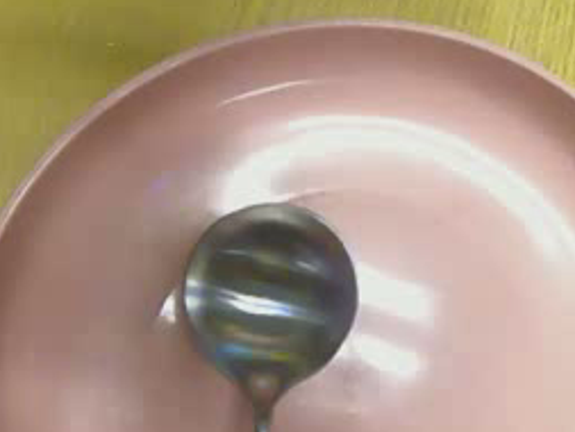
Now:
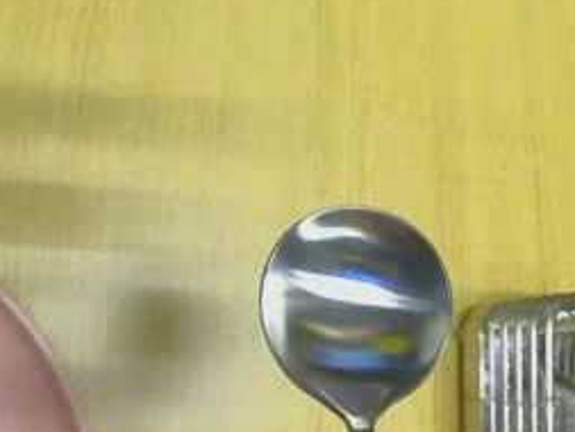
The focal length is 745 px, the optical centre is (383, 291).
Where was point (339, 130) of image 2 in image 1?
out of view
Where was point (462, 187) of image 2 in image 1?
out of view
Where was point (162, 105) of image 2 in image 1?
out of view
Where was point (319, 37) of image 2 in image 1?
out of view
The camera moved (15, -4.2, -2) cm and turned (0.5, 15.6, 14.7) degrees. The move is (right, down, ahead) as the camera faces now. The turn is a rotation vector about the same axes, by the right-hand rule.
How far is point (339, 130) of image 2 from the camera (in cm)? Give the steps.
In image 1: out of view, so can't triangulate
Estimated depth: about 35.3 cm
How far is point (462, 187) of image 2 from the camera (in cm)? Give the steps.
In image 1: out of view, so can't triangulate
Estimated depth: about 38.2 cm
